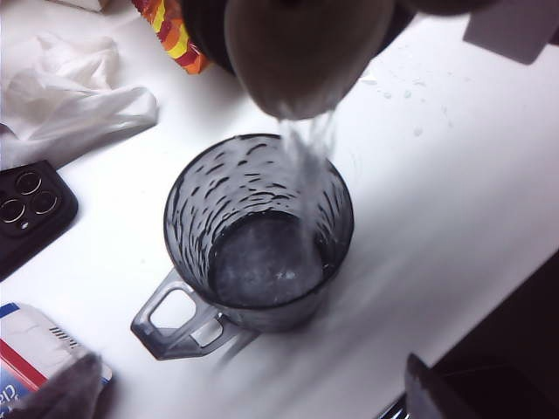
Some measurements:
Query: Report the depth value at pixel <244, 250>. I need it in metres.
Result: 0.246 metres from the camera.
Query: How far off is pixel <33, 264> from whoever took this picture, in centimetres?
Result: 25.1 centimetres or so.
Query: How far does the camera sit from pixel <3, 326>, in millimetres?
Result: 216 millimetres from the camera.
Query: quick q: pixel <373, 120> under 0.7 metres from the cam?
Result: Yes
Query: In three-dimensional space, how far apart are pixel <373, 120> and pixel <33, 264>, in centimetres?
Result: They're about 24.9 centimetres apart.
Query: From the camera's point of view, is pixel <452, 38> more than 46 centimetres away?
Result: No
